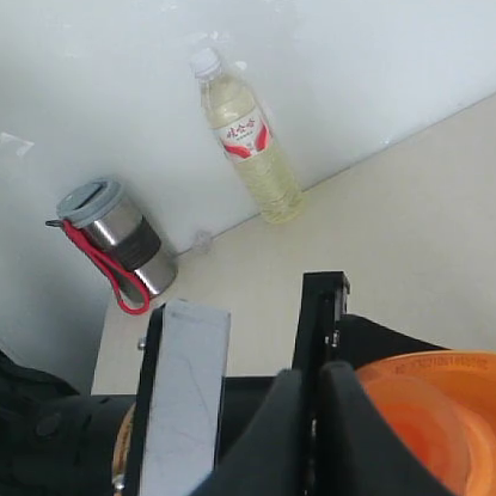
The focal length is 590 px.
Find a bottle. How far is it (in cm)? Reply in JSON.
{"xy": [232, 111], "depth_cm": 67.4}
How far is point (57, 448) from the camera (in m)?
0.263
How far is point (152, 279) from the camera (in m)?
0.757
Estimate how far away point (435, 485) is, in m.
0.077
